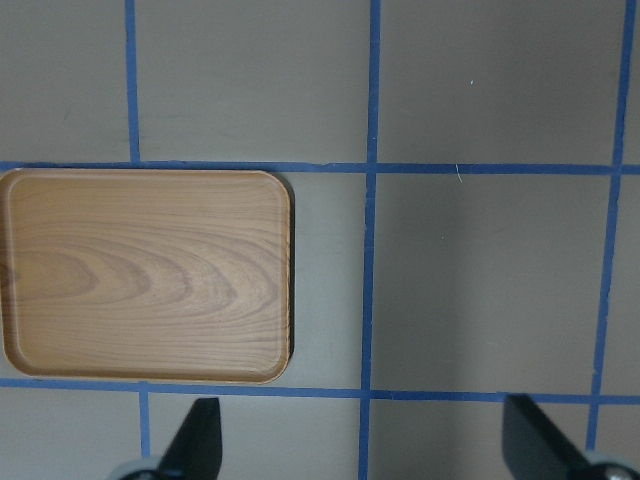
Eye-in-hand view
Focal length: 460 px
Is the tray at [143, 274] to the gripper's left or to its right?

left

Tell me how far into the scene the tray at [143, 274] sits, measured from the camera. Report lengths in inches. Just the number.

19.3

